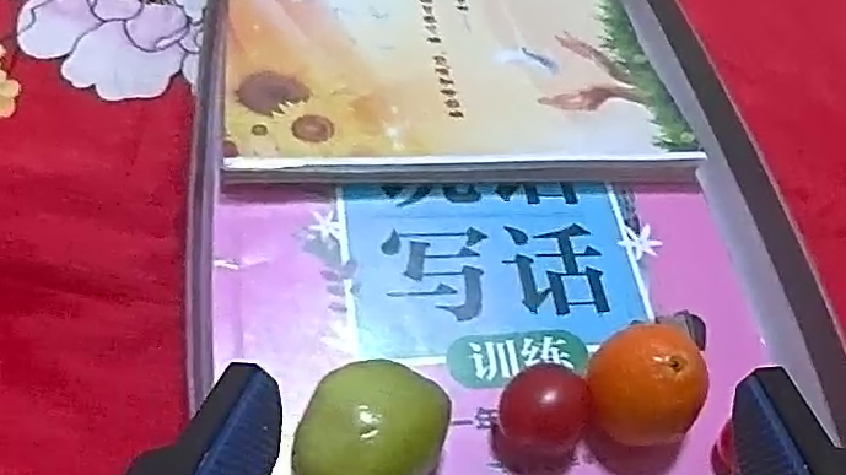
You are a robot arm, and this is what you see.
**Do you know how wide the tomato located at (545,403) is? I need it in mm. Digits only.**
29

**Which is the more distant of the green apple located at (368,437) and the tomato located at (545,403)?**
tomato

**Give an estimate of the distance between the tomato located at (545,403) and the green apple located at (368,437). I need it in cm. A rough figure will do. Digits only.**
6

